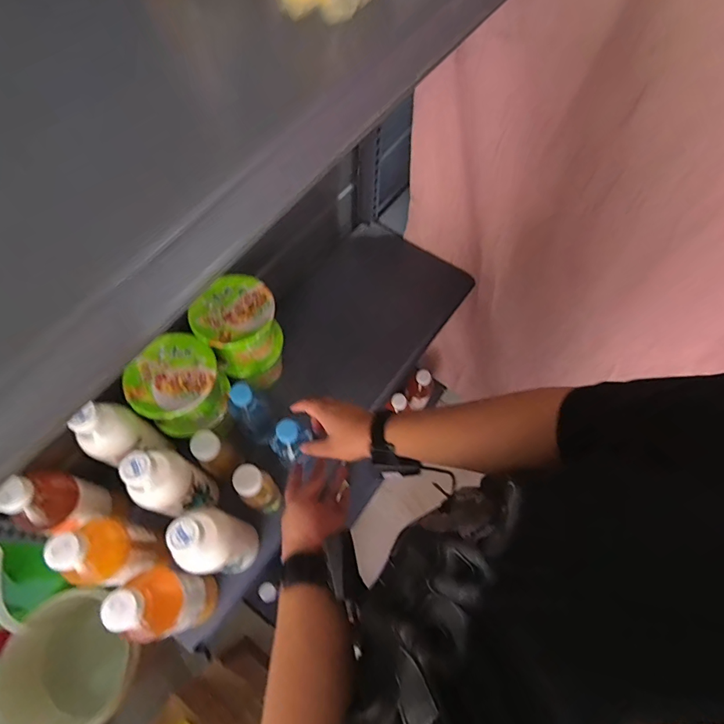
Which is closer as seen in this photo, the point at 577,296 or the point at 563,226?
the point at 563,226

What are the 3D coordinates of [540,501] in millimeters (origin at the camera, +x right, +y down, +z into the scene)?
(157, 122, 380)

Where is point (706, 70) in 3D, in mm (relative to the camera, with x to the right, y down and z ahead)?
(384, -325, 483)

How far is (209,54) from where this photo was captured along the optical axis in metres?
0.337

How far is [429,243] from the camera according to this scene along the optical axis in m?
1.024

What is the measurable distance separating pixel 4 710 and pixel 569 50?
1726 mm

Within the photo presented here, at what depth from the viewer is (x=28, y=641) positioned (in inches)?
44.64

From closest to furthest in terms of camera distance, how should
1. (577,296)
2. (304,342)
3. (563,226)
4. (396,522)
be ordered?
(563,226) < (577,296) < (304,342) < (396,522)

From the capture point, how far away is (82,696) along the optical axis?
3.834 ft

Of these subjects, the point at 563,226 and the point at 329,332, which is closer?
the point at 563,226

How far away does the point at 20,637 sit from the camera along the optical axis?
1125mm

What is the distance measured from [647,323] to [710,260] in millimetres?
180

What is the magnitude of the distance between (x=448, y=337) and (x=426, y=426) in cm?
78.5

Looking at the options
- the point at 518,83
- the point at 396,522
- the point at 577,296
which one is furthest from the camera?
the point at 396,522

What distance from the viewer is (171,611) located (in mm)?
558

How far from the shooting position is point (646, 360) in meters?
0.904

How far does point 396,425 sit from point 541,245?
0.529 m

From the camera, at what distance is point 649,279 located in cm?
79.0

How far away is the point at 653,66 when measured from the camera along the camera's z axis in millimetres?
529

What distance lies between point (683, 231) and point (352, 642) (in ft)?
2.522

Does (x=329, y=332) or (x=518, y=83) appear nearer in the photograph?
(x=518, y=83)

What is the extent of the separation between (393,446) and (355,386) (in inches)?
19.95

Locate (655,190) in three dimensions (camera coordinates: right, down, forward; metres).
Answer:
(0.448, -0.262, 0.663)
